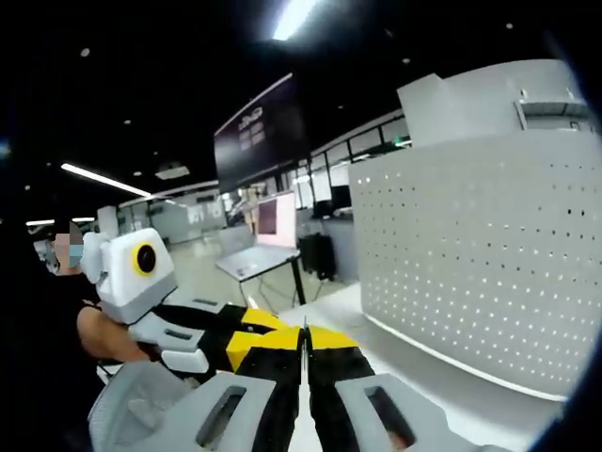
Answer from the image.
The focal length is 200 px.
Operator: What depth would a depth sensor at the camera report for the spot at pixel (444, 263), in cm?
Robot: about 24.8 cm
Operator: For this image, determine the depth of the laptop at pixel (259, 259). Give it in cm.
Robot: about 77.4 cm
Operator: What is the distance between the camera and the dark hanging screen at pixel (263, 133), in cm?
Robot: about 65.3 cm
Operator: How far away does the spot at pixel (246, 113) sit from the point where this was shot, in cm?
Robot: about 69.4 cm
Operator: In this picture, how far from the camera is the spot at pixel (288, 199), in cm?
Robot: about 77.9 cm
